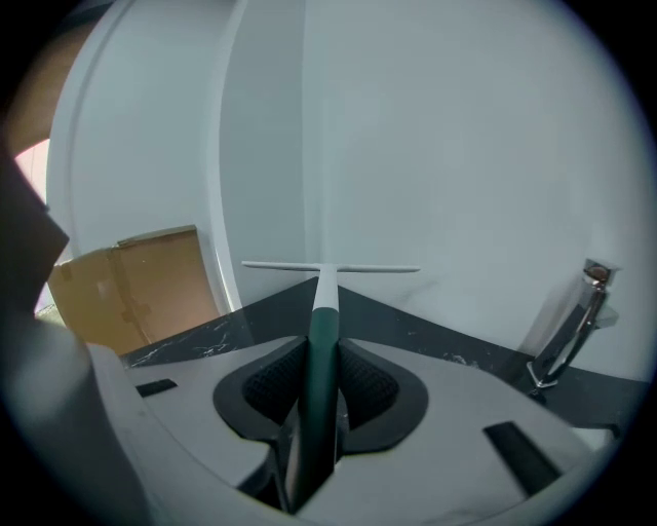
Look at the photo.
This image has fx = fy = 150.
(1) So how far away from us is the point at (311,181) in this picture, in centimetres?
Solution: 30.1 cm
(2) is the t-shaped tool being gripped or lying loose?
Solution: it's being gripped between the two black fingers.
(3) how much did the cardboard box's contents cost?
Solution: can't tell from the photo
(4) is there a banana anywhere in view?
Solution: no, there isn't
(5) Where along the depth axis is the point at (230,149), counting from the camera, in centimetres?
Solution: 21.5 cm
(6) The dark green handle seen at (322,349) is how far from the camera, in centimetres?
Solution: 9.6 cm
